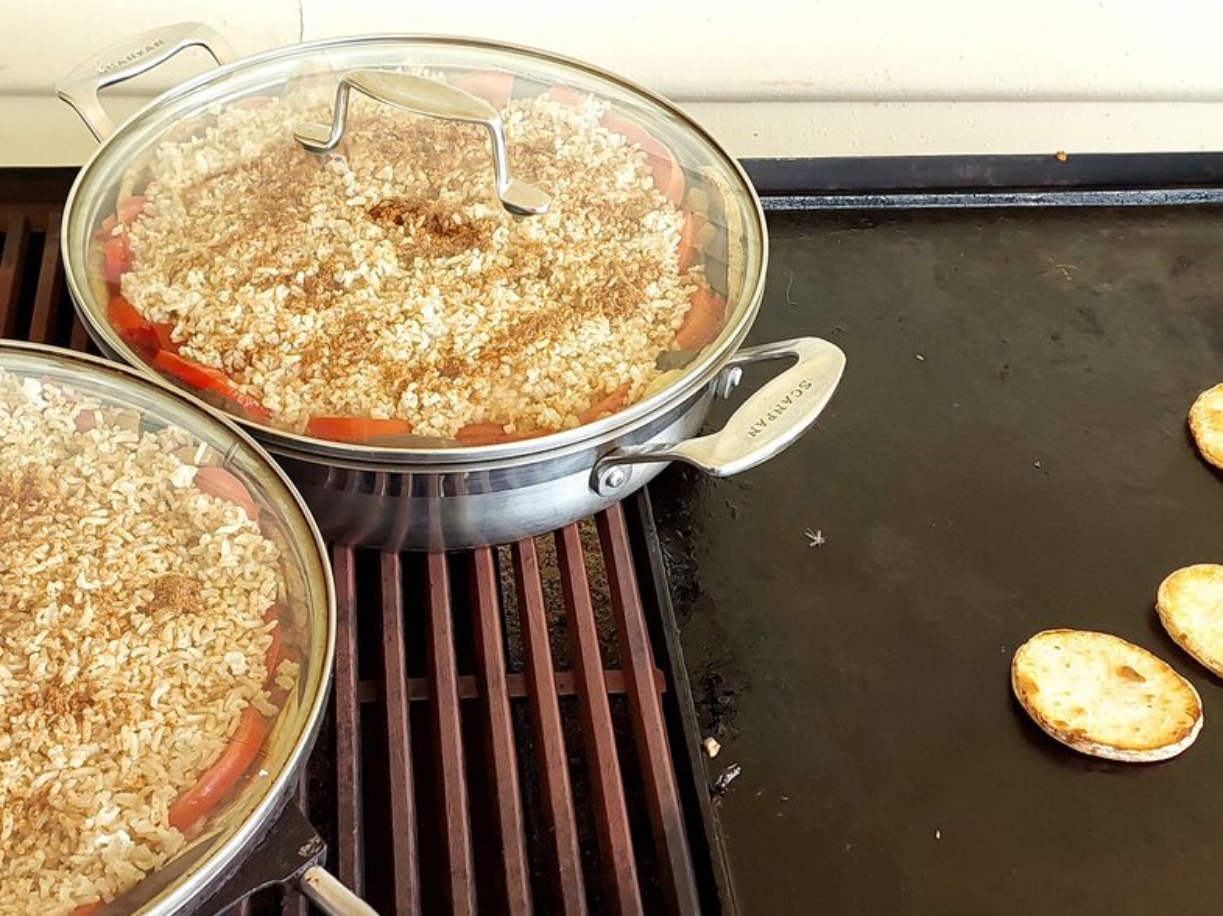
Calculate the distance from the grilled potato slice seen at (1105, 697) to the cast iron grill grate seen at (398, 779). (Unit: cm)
Around 26 cm.
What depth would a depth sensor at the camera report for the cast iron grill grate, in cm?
Around 56 cm.
